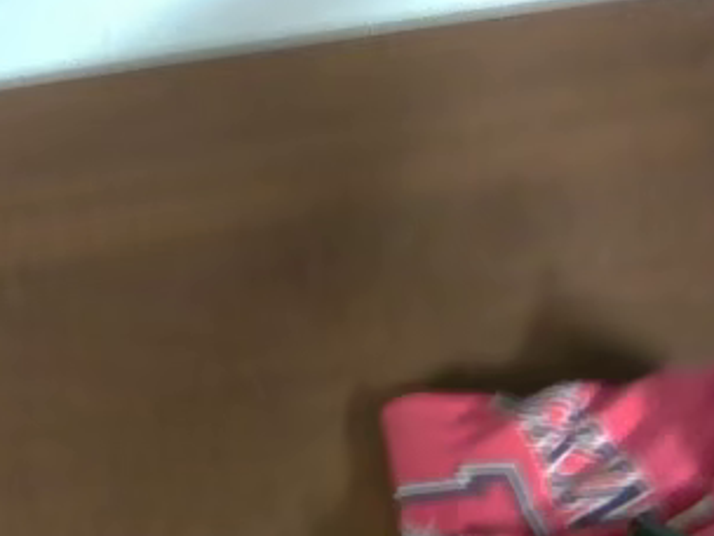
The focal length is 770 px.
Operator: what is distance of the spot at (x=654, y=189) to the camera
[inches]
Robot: The camera sees the spot at (x=654, y=189) at a depth of 22.8 in.
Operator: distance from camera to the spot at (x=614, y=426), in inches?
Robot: From the viewpoint of this photo, the spot at (x=614, y=426) is 16.9 in away.
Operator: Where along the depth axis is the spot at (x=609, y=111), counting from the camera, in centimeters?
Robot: Seen from the camera, the spot at (x=609, y=111) lies at a depth of 60.4 cm.
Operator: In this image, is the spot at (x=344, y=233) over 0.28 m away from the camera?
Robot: yes
